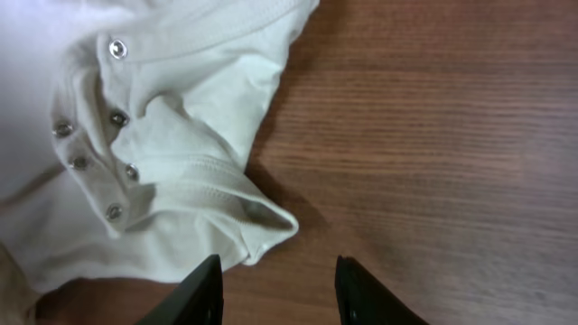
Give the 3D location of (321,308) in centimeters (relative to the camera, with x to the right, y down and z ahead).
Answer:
(2.1, 8.7, 17.3)

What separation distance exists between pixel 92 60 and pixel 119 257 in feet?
0.386

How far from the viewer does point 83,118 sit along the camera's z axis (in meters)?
0.159

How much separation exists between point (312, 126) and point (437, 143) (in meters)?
0.063

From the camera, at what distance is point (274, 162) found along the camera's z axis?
161mm

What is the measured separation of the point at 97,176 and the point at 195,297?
13.3 cm

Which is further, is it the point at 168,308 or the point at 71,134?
the point at 71,134

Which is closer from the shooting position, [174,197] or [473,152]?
[473,152]

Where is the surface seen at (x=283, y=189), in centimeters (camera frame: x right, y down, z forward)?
(-0.2, 1.5, 16.3)

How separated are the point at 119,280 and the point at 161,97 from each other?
130 mm

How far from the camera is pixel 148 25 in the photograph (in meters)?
0.148

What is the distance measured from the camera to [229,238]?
16.6 centimetres

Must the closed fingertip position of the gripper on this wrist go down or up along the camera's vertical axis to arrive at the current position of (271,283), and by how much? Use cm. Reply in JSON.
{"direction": "down", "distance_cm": 3.8}

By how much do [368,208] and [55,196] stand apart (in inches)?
7.42

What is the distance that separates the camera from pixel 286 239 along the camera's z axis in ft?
0.553

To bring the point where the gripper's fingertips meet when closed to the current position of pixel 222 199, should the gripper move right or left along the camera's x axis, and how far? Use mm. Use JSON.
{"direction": "left", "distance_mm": 34}

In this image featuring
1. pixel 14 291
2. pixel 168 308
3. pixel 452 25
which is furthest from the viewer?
pixel 14 291

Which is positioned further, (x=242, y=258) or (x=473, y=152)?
(x=242, y=258)

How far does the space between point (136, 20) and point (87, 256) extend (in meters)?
0.147

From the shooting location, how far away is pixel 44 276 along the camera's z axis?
0.628ft

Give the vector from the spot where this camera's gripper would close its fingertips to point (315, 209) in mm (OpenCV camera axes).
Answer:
(16, -8, 68)

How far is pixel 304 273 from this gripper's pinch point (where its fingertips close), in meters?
0.082

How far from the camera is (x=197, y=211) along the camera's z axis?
163mm

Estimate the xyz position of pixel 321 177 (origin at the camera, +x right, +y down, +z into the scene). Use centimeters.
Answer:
(1.9, 0.9, 15.8)

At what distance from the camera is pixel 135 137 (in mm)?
160

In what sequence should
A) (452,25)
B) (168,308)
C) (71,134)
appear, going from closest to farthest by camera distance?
(168,308) < (452,25) < (71,134)

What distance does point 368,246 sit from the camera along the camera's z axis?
161 mm
